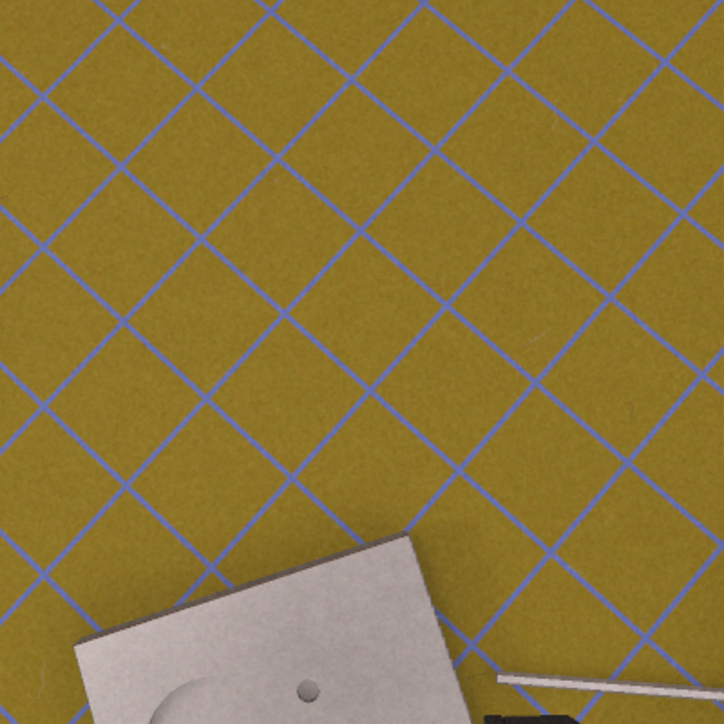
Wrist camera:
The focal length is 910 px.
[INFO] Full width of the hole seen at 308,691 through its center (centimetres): 0.6
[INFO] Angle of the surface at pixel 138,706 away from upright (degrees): 90
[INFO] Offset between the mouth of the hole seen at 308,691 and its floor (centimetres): 0.3
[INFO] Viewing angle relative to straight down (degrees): 7
